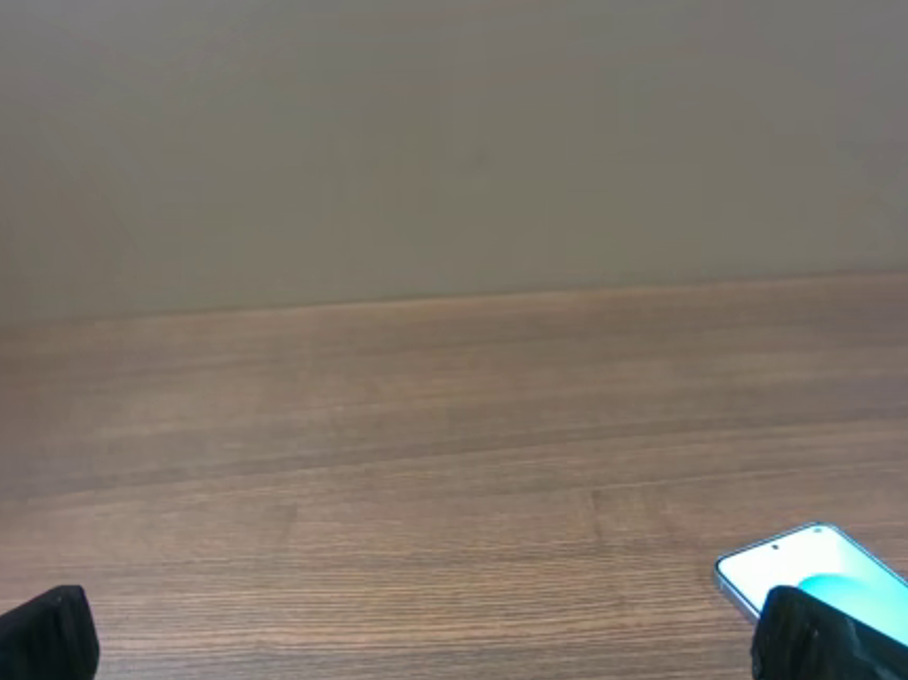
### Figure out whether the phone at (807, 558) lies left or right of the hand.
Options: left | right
right

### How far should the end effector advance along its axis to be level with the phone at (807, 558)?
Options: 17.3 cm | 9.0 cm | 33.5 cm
17.3 cm

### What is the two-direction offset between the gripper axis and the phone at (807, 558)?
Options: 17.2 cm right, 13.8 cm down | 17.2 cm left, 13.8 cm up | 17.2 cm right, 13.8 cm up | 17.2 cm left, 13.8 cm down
17.2 cm right, 13.8 cm down

